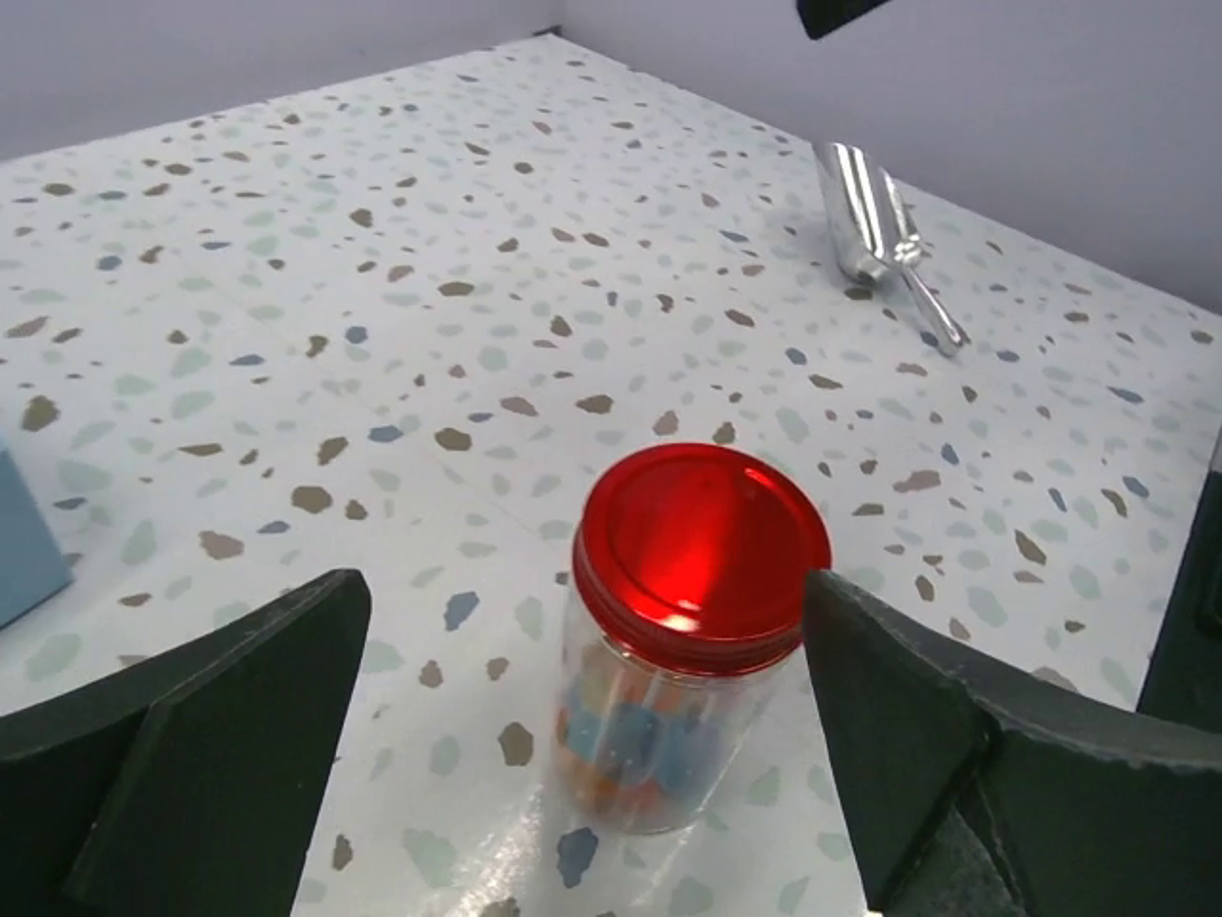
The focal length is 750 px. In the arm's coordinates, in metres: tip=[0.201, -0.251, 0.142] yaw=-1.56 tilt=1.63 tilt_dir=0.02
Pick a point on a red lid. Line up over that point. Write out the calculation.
Red lid: at (697, 543)
Spot straight below the gripper: (555, 832)
Offset right in the picture ≈ 0.027 m
Offset up in the picture ≈ 0.026 m
Picture right, in the arm's axes = (cos(yaw), sin(yaw)) = (cos(-1.56), sin(-1.56)) = (0.011, -1.000)
Picture up, in the arm's axes = (-sin(yaw), cos(yaw)) = (1.000, 0.011)
Move = offset right · picture right + offset up · picture up = 0.027 · (0.011, -1.000) + 0.026 · (1.000, 0.011) = (0.026, -0.027) m
New position = tip + move = (0.201, -0.251) + (0.026, -0.027) = (0.227, -0.278) m
Length of the move = √(0.026² + (-0.027)²) = 0.037 m
Lined up before moving (within 0.02 m)? 0.037 ≥ 0.02, so no
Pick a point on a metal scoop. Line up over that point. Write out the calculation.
Metal scoop: at (875, 237)
Spot straight below the gripper: (555, 832)
Offset right in the picture ≈ 0.190 m
Offset up in the picture ≈ 0.370 m
Picture right, in the arm's axes = (cos(yaw), sin(yaw)) = (cos(-1.56), sin(-1.56)) = (0.011, -1.000)
Picture up, in the arm's axes = (-sin(yaw), cos(yaw)) = (1.000, 0.011)
Move = offset right · picture right + offset up · picture up = 0.190 · (0.011, -1.000) + 0.370 · (1.000, 0.011) = (0.372, -0.186) m
New position = tip + move = (0.201, -0.251) + (0.372, -0.186) = (0.573, -0.437) m
Length of the move = √(0.372² + (-0.186)²) = 0.416 m
Lined up before moving (within 0.02 m)? 0.416 ≥ 0.02, so no
